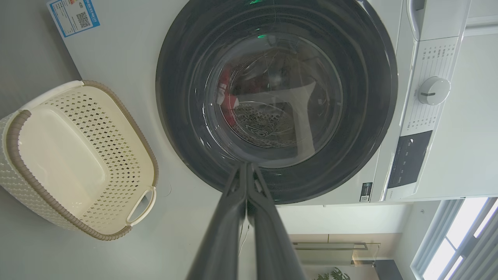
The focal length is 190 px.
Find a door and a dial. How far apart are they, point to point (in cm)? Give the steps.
Door: pixel (373, 128), depth ≈ 33.1 cm
Dial: pixel (433, 90), depth ≈ 31.4 cm
Gap across the image ≈ 12.1 cm
Depth gap = 33.1 - 31.4 = 1.7 cm
Total distance = sqrt(gap across the image^2 + depth gap^2) = sqrt(12.1^2 + 1.7^2) = 12.2 cm
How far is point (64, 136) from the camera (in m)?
0.400
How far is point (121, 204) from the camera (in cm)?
41.7
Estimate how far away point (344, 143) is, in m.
0.369
